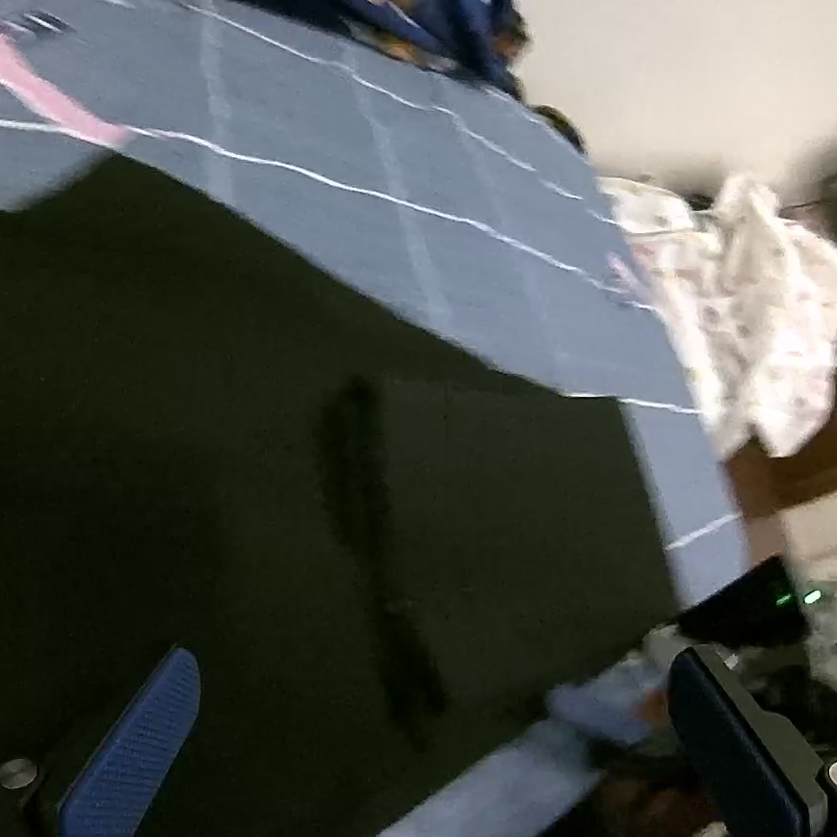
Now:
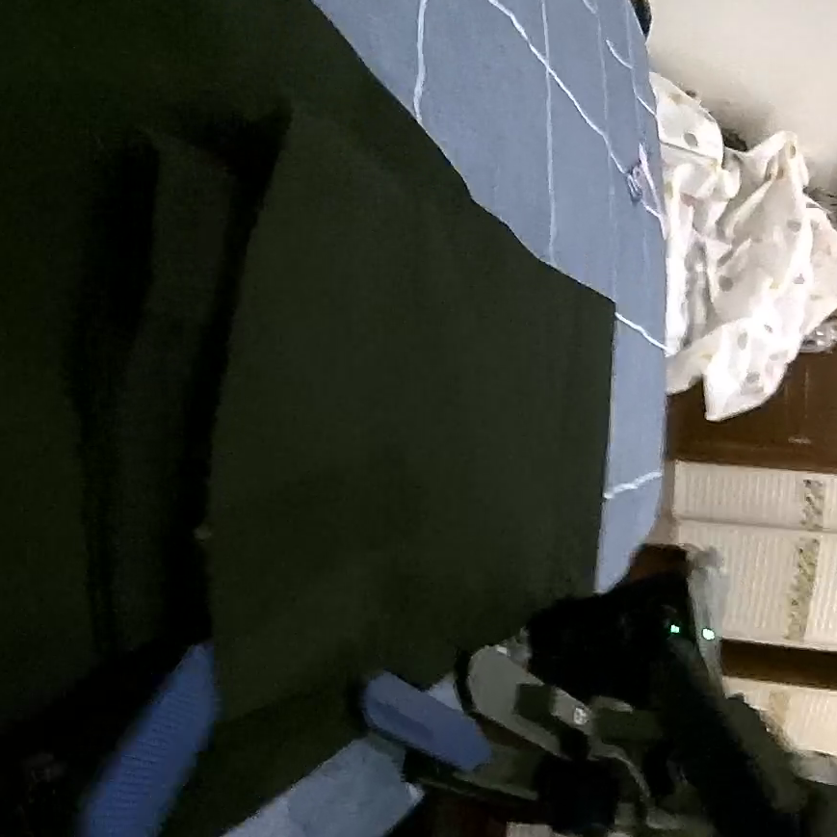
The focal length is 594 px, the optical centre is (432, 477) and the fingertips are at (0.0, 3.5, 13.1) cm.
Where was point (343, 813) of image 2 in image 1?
[534, 784]
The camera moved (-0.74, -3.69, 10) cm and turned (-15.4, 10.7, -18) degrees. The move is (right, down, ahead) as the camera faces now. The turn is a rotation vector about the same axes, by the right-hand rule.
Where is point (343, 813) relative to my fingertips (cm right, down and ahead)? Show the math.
Match in image 1: (534, 784)
Lens distortion: large, but it has little effect on this depth
Corrected for the turn = (534, 784) rotated by (15.4, -10.7, 18) degrees = (352, 602)
Parallax in y = 602 - 813 = -211 px
Pixels from centre = 602 - 477 = 125 px
Depth = (focal length * move down - pixels from centre * move ahead) / parallax = (594 * (-3.69) - 125 * 10) / (-211) = (-2191.86 - 1250) / (-211) = -3441.86 / (-211) = 16.3 cm
Right of the camera ~ -2.8 cm
Down from the camera ~ 10.5 cm
From the fingertips = (right, down, depth) - fingertips = (-2.8, 10.5, 16.3) - (0.0, 3.5, 13.1) = (-2.8, 7.0, 3.2) cm
If I closed now, would that point be between the fingertips? no
